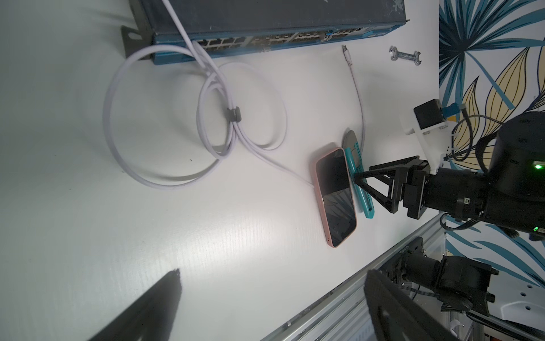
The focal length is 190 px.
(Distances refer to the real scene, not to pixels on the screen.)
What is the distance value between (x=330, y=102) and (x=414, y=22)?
38.1cm

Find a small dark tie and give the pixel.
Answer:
[232, 114]

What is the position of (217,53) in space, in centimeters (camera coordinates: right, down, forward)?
(-5.9, -11.8, 20.7)

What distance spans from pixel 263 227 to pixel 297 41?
0.793 ft

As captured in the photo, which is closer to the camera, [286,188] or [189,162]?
[189,162]

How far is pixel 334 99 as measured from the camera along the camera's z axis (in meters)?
0.323

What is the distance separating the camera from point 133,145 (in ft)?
0.574

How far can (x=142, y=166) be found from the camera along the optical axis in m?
0.179

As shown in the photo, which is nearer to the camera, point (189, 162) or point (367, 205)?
point (189, 162)

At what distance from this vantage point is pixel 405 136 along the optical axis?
18.37 inches

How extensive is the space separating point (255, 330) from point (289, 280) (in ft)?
0.236

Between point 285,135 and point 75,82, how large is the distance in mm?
212

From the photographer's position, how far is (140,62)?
0.574ft

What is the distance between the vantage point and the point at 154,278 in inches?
7.34

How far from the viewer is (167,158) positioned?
190mm

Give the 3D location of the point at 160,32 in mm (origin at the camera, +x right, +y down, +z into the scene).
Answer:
(-86, -98, 146)

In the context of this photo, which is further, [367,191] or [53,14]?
[367,191]

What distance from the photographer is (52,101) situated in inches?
5.75
